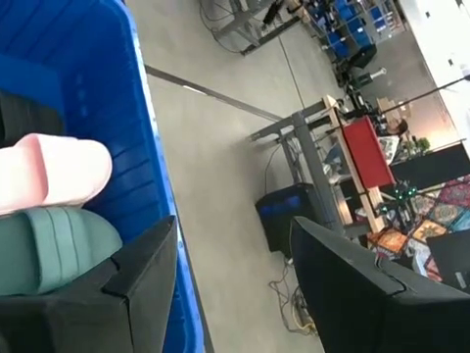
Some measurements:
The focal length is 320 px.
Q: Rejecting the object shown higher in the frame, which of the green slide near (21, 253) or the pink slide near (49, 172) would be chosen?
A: the green slide
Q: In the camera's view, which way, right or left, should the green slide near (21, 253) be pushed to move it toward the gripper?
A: right
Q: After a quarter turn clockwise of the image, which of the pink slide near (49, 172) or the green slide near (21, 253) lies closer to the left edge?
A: the green slide
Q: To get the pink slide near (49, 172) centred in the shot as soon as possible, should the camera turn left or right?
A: left
